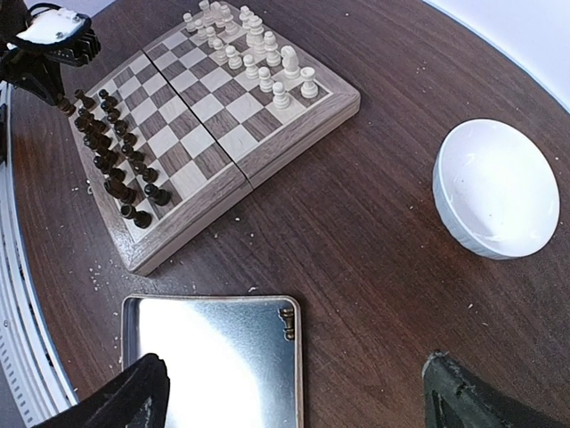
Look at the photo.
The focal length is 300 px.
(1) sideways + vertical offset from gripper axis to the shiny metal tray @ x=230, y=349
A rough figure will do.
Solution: Move the gripper 5 cm to the left and 12 cm down.
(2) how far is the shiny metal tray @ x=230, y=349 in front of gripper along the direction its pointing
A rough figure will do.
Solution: Close to 11 cm.
